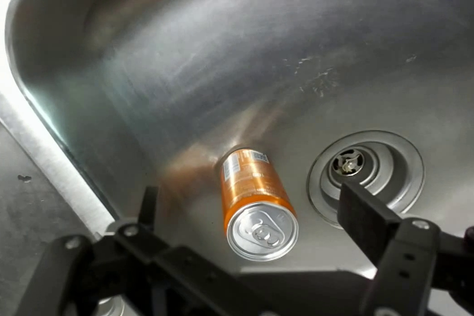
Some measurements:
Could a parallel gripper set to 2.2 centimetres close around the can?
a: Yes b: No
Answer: b: No
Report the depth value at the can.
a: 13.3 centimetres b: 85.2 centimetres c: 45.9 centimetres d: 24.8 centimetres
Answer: d: 24.8 centimetres
